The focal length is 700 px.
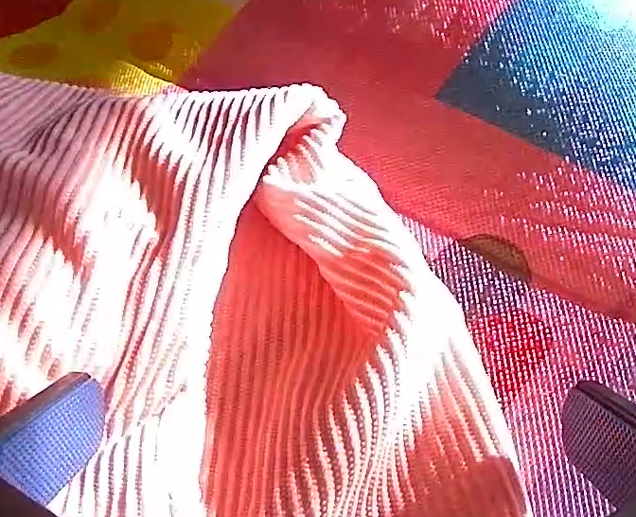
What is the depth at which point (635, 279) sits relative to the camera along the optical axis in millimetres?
179

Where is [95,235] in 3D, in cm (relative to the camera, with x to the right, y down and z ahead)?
(-4.5, -0.4, 13.8)

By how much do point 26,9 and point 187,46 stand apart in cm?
10.8

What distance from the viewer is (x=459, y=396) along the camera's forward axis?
138 millimetres

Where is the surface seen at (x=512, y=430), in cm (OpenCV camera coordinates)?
(4.7, 4.2, 16.3)

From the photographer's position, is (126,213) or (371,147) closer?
(126,213)

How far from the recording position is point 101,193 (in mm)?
143

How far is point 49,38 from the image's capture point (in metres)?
0.30

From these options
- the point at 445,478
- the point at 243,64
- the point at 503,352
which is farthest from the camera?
the point at 243,64

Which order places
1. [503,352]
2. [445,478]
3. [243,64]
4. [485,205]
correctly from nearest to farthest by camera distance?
[445,478] → [503,352] → [485,205] → [243,64]

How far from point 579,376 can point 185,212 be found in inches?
4.08

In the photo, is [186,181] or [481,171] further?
[481,171]

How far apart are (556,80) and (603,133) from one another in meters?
0.03

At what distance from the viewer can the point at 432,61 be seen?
23.4 cm

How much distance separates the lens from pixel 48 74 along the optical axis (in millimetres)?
275

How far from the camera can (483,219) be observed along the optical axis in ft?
0.67

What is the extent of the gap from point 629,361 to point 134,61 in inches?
8.66

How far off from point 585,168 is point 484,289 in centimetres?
5.1

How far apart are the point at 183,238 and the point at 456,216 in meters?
0.09

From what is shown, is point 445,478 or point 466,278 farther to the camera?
point 466,278

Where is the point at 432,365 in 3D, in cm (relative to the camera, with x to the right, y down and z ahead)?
(2.3, 2.2, 14.1)

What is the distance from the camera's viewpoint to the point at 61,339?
0.13m

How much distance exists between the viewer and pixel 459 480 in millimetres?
129
